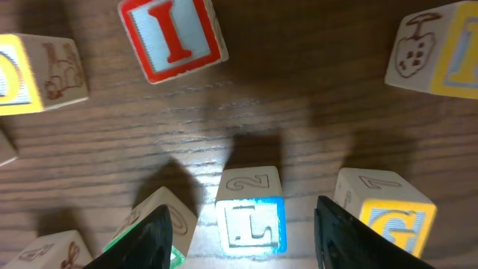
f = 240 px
Query: Moving your eyes upward from the bottom of the picture, which do you hit first: the red-faced cube seen at (173, 30) or the yellow cube seen at (374, 193)?
(A) the red-faced cube (B) the yellow cube
Result: B
Query: A mislabeled point sits on the red-faced cube seen at (173, 30) although it was supposed to mark the yellow cube seen at (374, 193). Is the mistake an offset to the left or right?
(A) left (B) right
Result: A
Query: Taking horizontal pixel position as a number rising toward the right, does the red-faced cube seen at (173, 30) score lower than the yellow cube seen at (374, 193)?
(A) yes (B) no
Result: A
Query: In pixel coordinates with the origin at the top-left and y increasing downward, which has the smaller y value: the yellow cube seen at (374, 193) or the red-faced cube seen at (173, 30)?
(A) the red-faced cube (B) the yellow cube
Result: A
